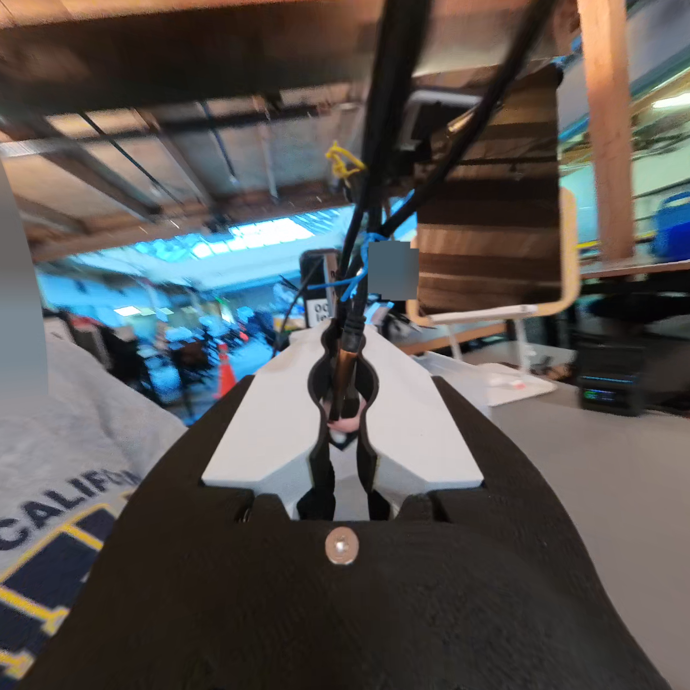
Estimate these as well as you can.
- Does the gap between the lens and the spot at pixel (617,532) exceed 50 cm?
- no
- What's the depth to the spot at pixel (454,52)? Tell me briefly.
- Close to 226 cm.
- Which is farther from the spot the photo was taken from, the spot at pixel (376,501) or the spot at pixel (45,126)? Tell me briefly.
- The farther one is the spot at pixel (45,126).
